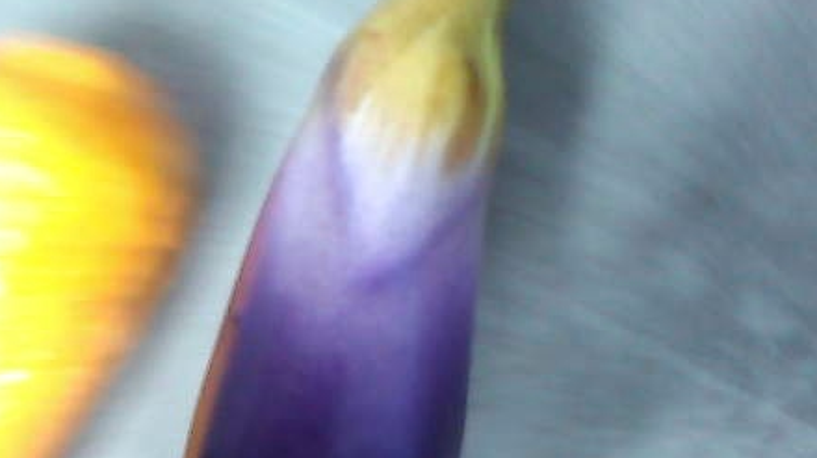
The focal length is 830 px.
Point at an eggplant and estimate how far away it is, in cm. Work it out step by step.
Pixel: (335, 429)
Edge pixels: (226, 318), (470, 343)
Span in the image = √((470 − 226)² + (343 − 318)²) = 245 px
Actual span ≈ 2.9 cm
Depth = focal length × actual span ÷ span in the image = 830 × 2.9 ÷ 245 = 9.8 cm
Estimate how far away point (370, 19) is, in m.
0.107
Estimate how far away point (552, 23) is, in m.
0.130
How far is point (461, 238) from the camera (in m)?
0.098
